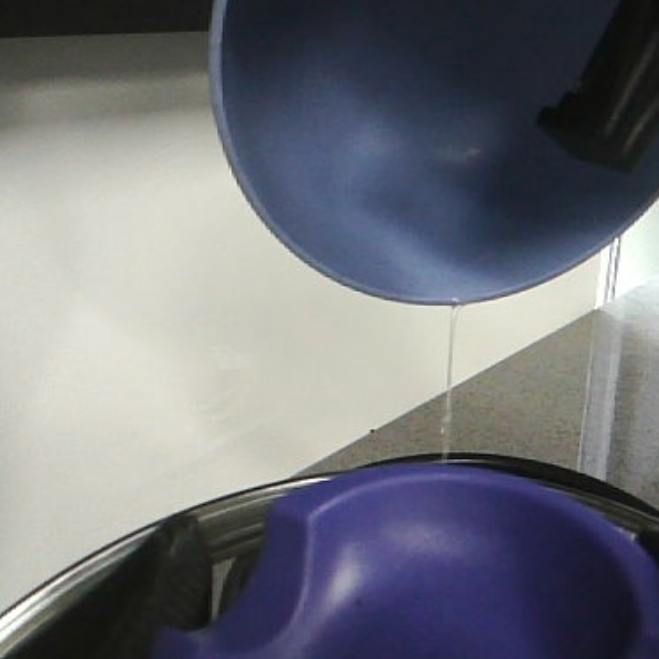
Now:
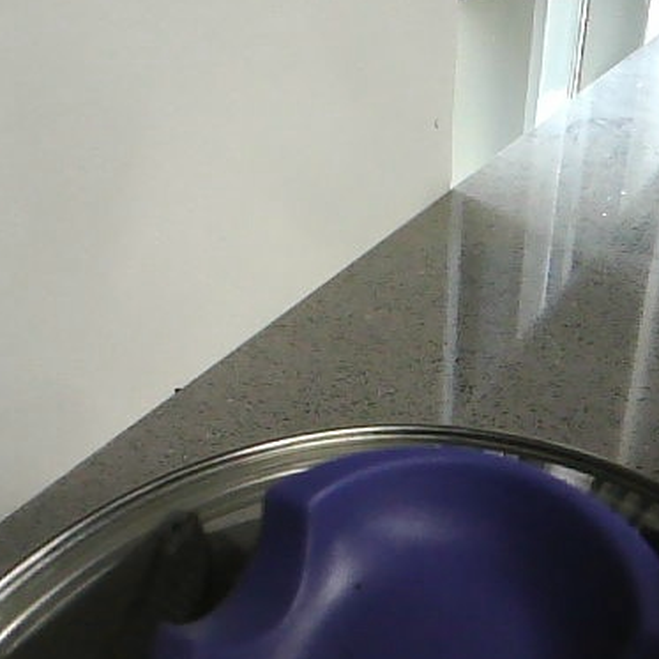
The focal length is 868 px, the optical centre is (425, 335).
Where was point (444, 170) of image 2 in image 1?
[591, 293]
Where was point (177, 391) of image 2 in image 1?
[372, 431]
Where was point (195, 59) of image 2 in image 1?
hidden
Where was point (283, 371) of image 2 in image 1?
[447, 427]
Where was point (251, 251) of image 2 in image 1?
[434, 339]
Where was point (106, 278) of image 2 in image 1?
[340, 345]
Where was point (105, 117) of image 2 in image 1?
hidden
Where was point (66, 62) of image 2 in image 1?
hidden
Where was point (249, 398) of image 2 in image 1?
[422, 441]
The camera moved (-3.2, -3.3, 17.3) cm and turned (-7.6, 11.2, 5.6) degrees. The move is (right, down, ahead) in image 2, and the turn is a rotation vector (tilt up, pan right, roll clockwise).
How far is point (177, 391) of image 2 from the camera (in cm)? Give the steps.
Same point in image 1: (372, 431)
Lens distortion: small
Corrected for the turn = (372, 431) rotated by (7.6, -11.2, -5.6) degrees = (203, 330)
Shift in y = 330 - 391 = -61 px
Pixels from centre = 330 - 335 = -5 px
Depth = (focal length · move down - pixels from centre · move ahead) / shift = (868 · (-3.3) - (-5) · 17.3) / (-61) = (-2864.4 - (-86.5)) / (-61) = -2777.9 / (-61) = 45.5 cm
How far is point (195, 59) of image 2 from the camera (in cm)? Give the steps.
Same point in image 1: hidden, so can't triangulate
Depth by eye ≈ 41.0 cm
